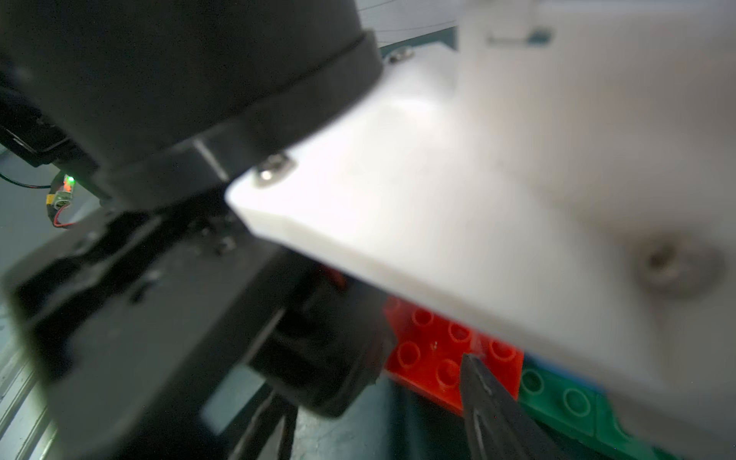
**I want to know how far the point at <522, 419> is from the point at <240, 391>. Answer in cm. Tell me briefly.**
Measured in 3D, the distance from the point at <522, 419> to the point at <240, 391> is 15.0 cm.

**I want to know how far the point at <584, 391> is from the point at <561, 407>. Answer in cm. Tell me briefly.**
Measured in 3D, the distance from the point at <584, 391> to the point at <561, 407> is 1.3 cm.

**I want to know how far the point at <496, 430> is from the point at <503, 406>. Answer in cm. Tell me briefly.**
Measured in 3D, the distance from the point at <496, 430> to the point at <503, 406> is 0.9 cm.

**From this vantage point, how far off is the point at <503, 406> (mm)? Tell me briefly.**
The estimated depth of the point at <503, 406> from the camera is 72 mm.

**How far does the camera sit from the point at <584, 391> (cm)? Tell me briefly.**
The estimated depth of the point at <584, 391> from the camera is 11.9 cm.

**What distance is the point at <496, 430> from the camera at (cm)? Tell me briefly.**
In camera coordinates, the point at <496, 430> has a depth of 7.5 cm.

